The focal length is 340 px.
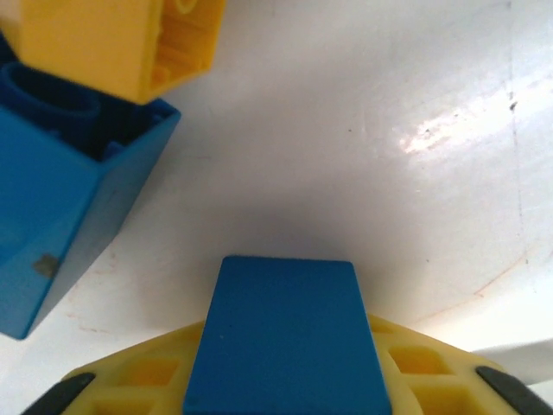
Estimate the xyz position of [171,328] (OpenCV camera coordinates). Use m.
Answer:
(-0.030, 0.034, 0.096)

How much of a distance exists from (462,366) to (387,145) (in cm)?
4.4

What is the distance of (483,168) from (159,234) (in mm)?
73

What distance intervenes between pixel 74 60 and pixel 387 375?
0.068 metres

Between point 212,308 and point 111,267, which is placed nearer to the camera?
point 212,308

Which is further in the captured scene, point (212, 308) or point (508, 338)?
point (508, 338)

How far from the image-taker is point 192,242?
0.082 metres

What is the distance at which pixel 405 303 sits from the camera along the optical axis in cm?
8.7

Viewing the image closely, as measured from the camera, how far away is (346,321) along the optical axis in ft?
0.211

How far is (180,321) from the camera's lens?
0.310ft

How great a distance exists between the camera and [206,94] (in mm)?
66

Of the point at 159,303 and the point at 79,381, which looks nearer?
the point at 79,381

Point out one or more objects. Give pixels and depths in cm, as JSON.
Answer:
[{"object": "blue plastic brick", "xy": [285, 333], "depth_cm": 6.1}]

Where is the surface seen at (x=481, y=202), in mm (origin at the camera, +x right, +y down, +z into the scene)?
(44, -1, 73)

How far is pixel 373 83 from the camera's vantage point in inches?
2.48

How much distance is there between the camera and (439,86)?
63 mm

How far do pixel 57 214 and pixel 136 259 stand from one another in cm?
4.6

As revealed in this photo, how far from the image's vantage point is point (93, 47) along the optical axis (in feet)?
0.114
